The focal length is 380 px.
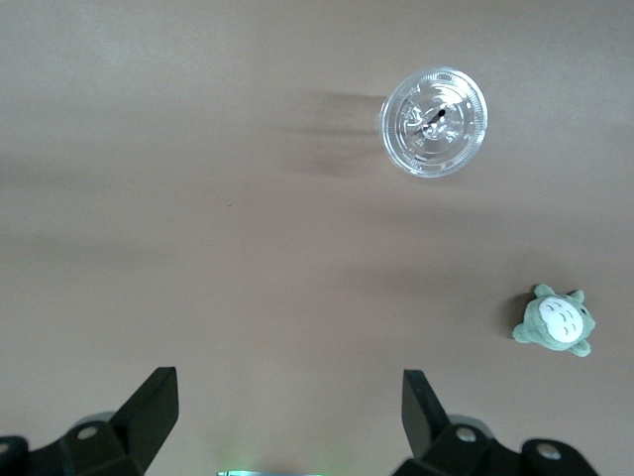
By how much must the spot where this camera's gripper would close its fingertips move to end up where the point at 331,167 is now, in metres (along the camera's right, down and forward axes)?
(0.026, -0.155, 0.339)

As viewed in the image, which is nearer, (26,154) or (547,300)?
(26,154)

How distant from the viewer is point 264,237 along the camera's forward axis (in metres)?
0.528

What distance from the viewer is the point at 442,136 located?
0.362m

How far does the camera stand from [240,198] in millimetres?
510

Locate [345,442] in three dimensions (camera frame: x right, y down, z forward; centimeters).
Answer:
(4.3, 34.3, 64.4)

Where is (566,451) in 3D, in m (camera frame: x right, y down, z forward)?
(0.061, 0.052, 0.094)

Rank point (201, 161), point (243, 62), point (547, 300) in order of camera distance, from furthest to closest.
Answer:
1. point (547, 300)
2. point (201, 161)
3. point (243, 62)

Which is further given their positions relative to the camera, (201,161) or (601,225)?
(601,225)

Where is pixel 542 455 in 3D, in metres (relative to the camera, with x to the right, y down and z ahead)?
(0.055, 0.053, 0.094)

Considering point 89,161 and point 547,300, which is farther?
point 547,300

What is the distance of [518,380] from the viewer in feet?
2.034

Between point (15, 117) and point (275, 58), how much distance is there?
1.080 feet

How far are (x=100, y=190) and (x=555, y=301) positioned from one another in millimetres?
639

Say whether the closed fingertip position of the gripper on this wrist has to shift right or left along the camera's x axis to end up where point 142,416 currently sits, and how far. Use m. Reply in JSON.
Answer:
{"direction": "left", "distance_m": 0.045}

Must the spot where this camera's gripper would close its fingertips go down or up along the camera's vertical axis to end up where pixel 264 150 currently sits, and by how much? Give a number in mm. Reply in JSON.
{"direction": "up", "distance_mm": 174}

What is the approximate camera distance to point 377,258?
54.5 centimetres

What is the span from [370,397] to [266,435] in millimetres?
185

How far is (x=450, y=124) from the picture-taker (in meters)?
0.357

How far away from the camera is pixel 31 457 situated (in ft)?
0.334

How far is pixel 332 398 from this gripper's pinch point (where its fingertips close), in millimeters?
493

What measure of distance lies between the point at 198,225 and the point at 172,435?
14.39 inches

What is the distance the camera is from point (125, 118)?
18.65 inches

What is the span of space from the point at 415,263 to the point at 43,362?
57.5 cm

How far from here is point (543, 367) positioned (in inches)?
24.19

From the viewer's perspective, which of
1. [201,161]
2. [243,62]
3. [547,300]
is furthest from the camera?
[547,300]

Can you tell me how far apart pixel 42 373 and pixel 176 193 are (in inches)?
14.20
